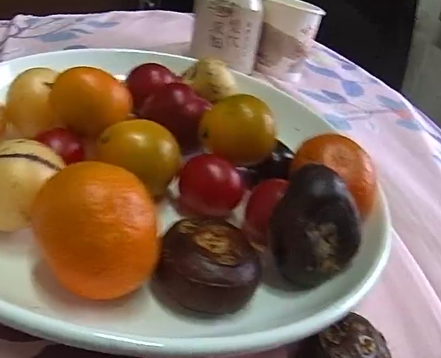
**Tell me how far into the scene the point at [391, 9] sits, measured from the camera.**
Somewhere near 1297mm.

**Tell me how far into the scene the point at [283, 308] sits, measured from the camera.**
Somewhere near 151mm.

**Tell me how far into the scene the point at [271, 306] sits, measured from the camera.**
Somewhere near 153mm.

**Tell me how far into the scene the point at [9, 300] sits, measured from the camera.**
Somewhere near 121mm.

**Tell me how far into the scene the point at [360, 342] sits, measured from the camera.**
Somewhere near 138mm.

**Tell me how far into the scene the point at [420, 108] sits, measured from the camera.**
Somewhere near 1513mm.

